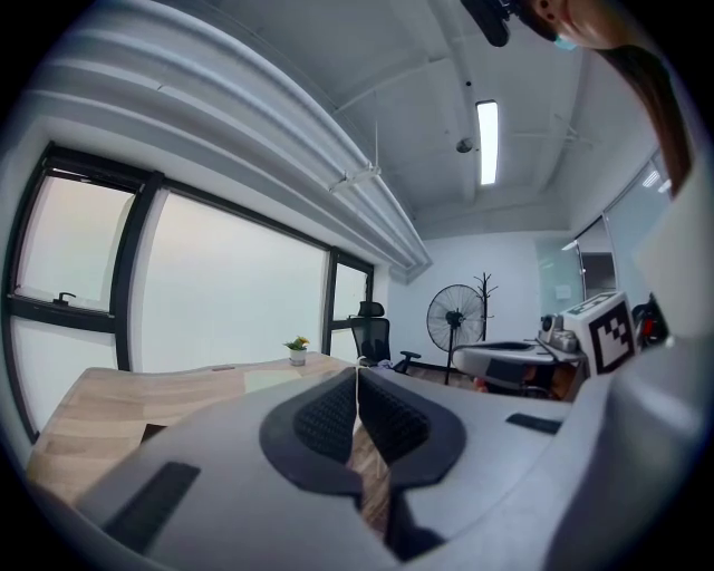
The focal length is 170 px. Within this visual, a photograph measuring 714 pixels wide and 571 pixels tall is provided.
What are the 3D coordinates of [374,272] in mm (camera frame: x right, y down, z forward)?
(285, -201, 2684)

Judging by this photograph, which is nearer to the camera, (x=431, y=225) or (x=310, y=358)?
(x=310, y=358)

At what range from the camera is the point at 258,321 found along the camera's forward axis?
4.103 feet

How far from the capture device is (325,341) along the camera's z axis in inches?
70.56

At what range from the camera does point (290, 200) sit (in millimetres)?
1133

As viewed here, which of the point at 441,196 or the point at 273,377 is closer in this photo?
the point at 273,377

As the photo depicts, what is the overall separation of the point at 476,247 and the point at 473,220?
595 mm

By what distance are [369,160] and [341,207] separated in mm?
1126

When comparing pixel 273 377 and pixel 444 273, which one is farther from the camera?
pixel 444 273

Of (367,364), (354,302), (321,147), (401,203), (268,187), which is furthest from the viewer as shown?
(401,203)

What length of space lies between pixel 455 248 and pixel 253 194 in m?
3.359

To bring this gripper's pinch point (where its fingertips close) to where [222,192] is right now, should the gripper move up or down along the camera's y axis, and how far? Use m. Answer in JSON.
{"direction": "up", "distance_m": 0.684}

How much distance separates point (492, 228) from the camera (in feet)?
8.765

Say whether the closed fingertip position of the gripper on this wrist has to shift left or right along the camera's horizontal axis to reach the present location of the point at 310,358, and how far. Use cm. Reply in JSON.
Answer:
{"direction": "left", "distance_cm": 33.3}

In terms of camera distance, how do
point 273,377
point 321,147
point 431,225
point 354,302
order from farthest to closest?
1. point 431,225
2. point 354,302
3. point 321,147
4. point 273,377

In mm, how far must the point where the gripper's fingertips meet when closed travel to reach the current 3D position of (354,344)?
2346

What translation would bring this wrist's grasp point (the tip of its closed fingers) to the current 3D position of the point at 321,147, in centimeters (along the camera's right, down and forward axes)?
(-22.3, -90.9, 75.6)

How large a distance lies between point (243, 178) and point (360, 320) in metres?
1.651

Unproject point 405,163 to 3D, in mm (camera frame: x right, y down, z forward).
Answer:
(797, -1988, 2339)

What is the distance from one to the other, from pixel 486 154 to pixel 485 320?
2442 mm

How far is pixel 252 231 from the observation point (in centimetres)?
121.9

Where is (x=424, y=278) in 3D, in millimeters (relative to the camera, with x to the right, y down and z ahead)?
(1363, -139, 3243)

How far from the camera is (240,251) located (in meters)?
1.139

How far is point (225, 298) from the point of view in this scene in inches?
41.00

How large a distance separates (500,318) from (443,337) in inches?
58.42

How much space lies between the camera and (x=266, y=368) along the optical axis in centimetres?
82.8

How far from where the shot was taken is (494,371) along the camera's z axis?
116 millimetres
